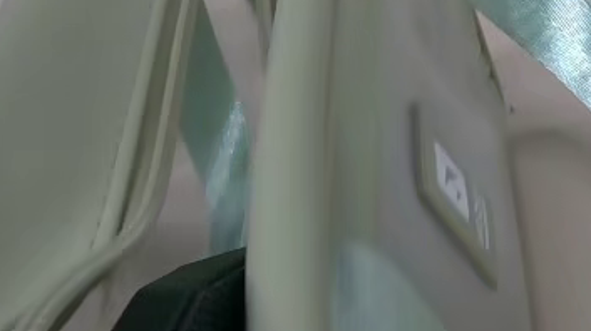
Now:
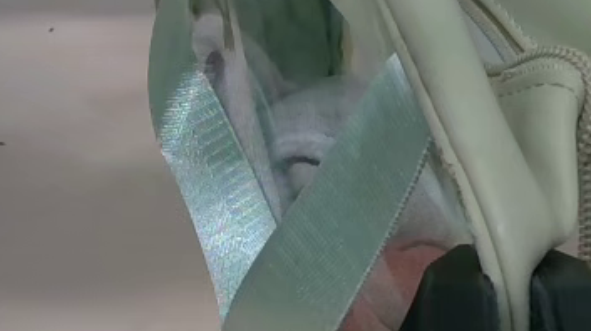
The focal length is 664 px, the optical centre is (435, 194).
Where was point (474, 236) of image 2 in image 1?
moved
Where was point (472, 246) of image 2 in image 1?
on the gripper
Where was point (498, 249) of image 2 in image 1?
moved
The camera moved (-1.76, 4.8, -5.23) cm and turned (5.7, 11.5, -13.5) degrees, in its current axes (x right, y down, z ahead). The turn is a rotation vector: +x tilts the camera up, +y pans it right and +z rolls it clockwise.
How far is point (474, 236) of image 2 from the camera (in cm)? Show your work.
Same point in image 1: it moved, so can't triangulate
Depth ≈ 8.4 cm
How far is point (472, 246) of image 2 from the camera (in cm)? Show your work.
Same point in image 1: it moves with the camera, so can't triangulate
Depth ≈ 8.7 cm
